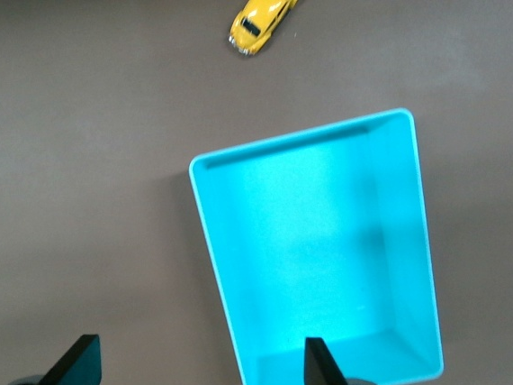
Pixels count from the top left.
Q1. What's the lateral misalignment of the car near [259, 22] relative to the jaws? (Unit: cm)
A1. right 5.0 cm

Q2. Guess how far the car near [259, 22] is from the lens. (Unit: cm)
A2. 41.6 cm

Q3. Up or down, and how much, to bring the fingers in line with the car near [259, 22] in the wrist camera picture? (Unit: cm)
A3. up 26.3 cm

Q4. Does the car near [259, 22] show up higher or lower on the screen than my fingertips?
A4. higher

